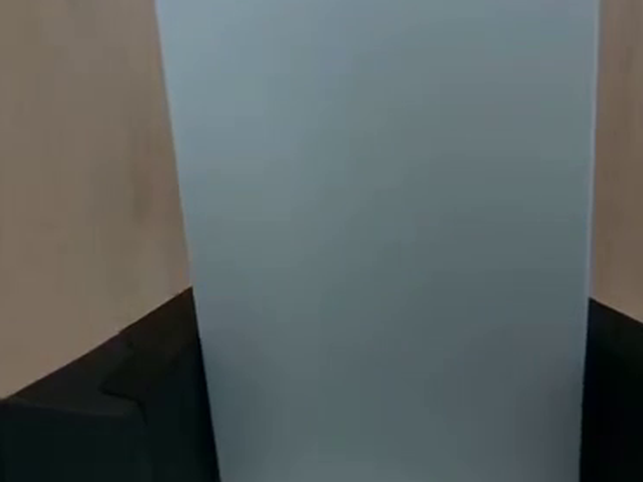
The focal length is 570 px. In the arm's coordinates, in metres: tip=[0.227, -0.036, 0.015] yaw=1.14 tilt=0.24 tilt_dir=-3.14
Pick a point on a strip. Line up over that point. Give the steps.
Strip: at (369, 176)
Where the gripper would land: (377, 290)
Error right in the picture ≈ -0.001 m
Error up in the picture ≈ 0.026 m
Picture right, in the arm's axes = (cos(yaw), sin(yaw)) = (cos(1.14), sin(1.14)) = (0.418, 0.909)
Picture up, in the arm's axes = (-sin(yaw), cos(yaw)) = (-0.909, 0.418)
Move = error right · picture right + error up · picture up = -0.001 · (0.418, 0.909) + 0.026 · (-0.909, 0.418) = (-0.024, 0.010) m
New position = tip + move = (0.227, -0.036) + (-0.024, 0.010) = (0.203, -0.026) m
Distance to move = √((-0.024)² + 0.010²) = 0.026 m
Already lined up (within 0.02 m)? 0.026 ≥ 0.02, so no
